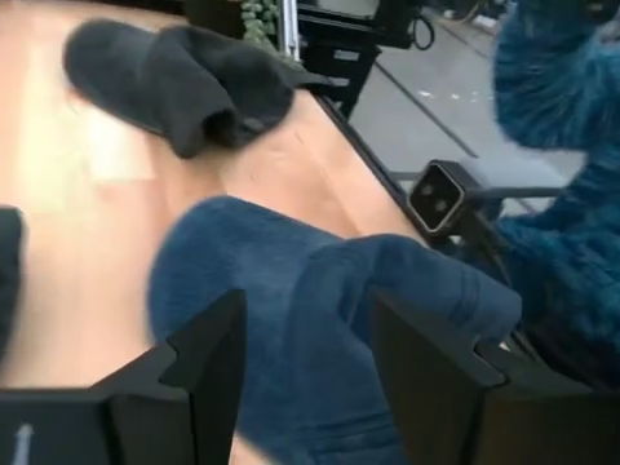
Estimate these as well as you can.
Operator: What would the cloth seen at [184, 82] measure tip to tip?
Robot: around 21.0 cm
Operator: The blue denim hat or the stitched brim seen at [106, 47]: which one is nearer the camera?
Robot: The blue denim hat is nearer.
Operator: Distance, the blue denim hat seen at [315, 419] to the cloth seen at [184, 82]?
Robot: Estimated: 28.4 cm.
